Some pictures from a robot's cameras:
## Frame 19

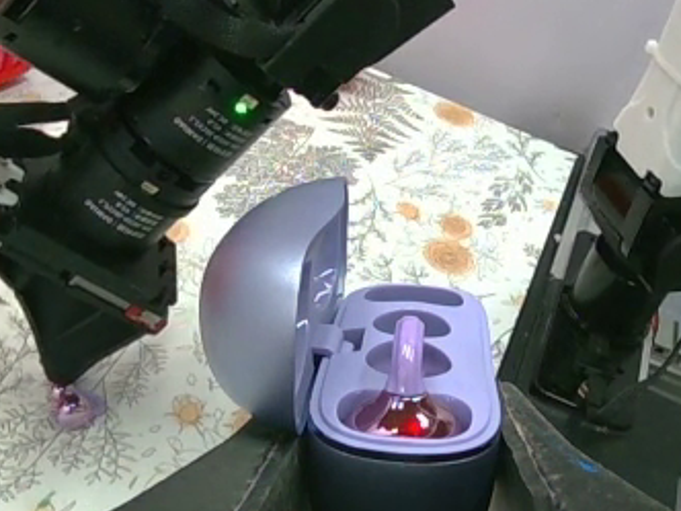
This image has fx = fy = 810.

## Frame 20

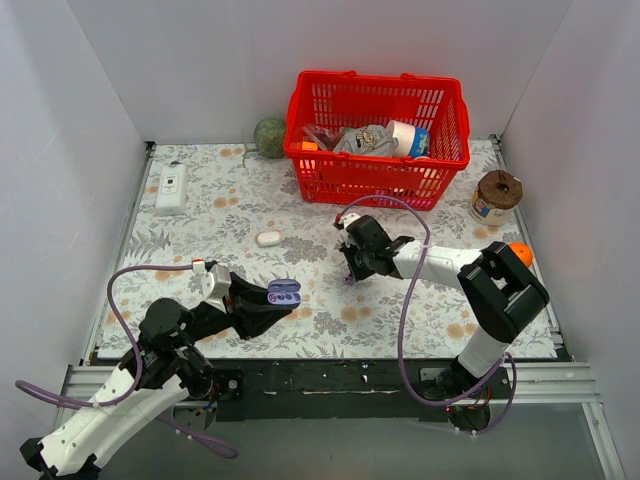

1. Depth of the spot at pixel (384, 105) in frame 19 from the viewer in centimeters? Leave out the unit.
75.2
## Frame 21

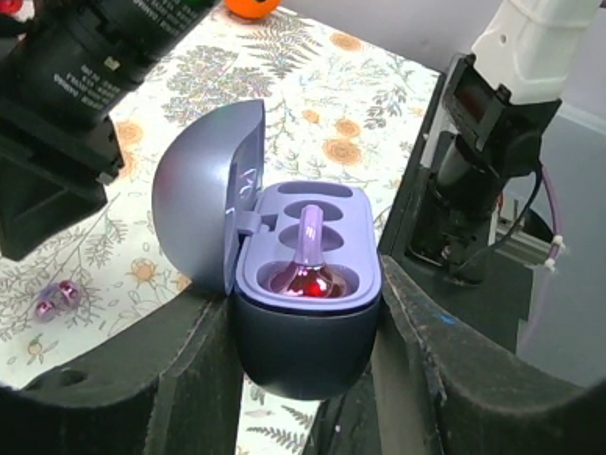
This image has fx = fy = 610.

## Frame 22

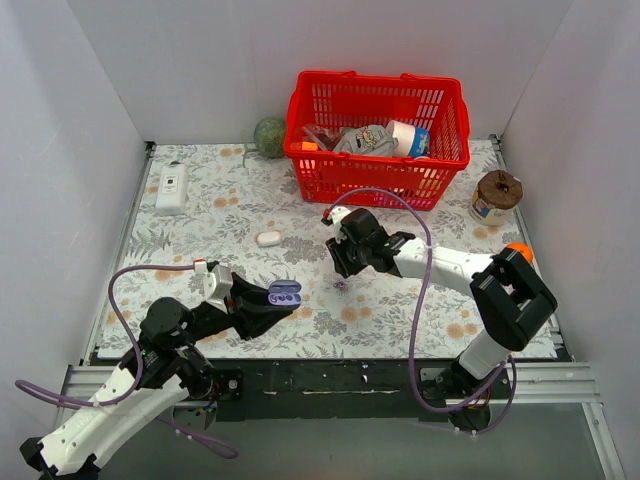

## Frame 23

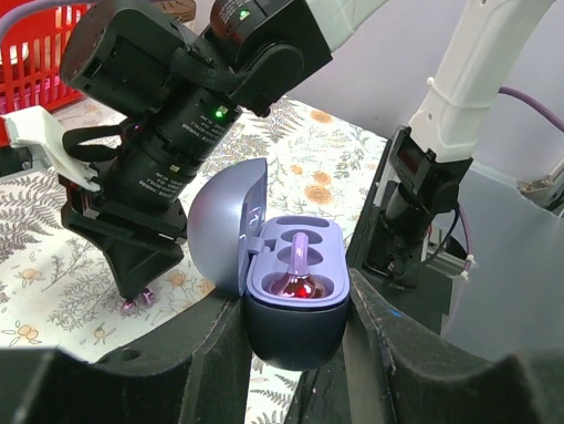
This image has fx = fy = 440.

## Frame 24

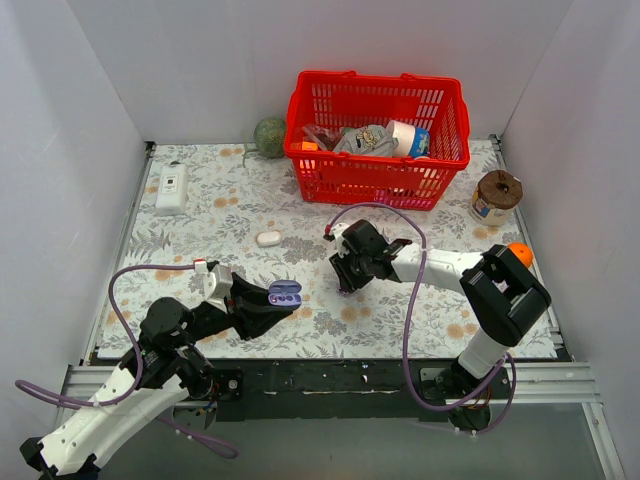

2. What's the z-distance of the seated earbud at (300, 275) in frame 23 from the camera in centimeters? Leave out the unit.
11.4
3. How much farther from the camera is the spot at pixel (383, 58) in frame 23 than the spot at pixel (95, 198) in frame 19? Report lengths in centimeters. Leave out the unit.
39.8
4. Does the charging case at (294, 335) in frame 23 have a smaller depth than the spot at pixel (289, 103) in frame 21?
Yes
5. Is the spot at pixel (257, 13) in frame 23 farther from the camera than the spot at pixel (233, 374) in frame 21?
Yes
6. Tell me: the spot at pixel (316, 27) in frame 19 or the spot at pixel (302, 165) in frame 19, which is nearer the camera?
spot at pixel (316, 27) in frame 19
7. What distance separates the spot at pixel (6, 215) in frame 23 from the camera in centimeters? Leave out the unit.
45.1
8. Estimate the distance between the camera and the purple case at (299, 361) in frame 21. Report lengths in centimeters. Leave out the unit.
10.8
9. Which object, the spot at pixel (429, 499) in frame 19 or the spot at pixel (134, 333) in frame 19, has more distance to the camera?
spot at pixel (134, 333) in frame 19
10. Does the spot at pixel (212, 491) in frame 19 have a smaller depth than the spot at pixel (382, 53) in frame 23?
Yes
